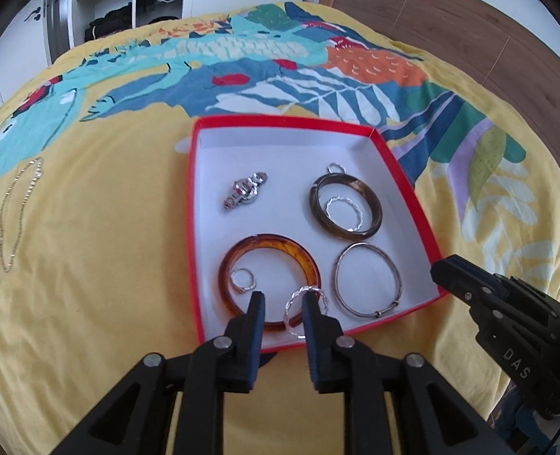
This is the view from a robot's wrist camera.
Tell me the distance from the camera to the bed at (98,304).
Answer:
5.2 inches.
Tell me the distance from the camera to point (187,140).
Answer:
Roughly 8.9 inches.
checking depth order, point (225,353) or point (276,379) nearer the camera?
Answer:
Should be point (225,353).
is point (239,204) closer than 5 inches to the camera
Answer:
no
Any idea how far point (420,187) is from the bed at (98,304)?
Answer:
roughly 14.0 inches
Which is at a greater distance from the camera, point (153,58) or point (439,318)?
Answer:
Point (153,58) is deeper.
